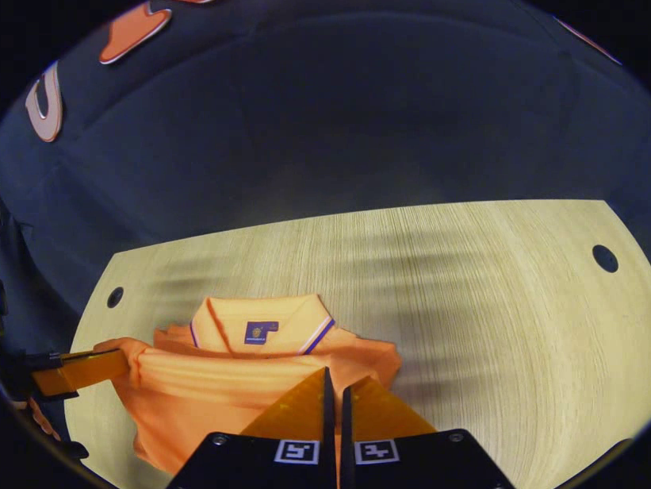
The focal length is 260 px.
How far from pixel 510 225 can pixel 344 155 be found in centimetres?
24.1

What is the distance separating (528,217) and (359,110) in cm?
28.0

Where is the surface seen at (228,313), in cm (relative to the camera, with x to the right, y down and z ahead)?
(-10.9, 8.6, 26.0)

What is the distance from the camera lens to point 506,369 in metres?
0.153

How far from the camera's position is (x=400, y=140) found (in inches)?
10.08

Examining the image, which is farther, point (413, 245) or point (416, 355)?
point (413, 245)

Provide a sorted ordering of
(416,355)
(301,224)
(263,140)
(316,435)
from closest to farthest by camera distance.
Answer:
(316,435)
(416,355)
(263,140)
(301,224)

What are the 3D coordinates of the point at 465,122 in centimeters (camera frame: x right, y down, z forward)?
(15.2, -15.7, 21.9)

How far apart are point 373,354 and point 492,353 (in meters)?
0.110

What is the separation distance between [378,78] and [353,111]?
0.050 meters

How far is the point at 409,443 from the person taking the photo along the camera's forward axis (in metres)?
0.056

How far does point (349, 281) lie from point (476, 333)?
14.6cm

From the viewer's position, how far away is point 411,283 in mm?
248

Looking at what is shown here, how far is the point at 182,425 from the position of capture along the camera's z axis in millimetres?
156

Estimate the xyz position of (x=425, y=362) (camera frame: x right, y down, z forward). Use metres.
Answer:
(0.086, 0.114, 0.184)

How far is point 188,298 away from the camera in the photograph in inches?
11.92

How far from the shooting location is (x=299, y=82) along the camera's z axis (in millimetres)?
202

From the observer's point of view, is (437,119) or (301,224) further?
(301,224)

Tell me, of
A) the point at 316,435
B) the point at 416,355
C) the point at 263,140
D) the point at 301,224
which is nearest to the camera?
the point at 316,435

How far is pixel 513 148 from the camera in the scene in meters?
0.232

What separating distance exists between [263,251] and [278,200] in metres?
0.084

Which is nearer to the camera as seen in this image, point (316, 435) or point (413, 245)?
point (316, 435)

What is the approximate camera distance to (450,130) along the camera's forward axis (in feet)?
0.762
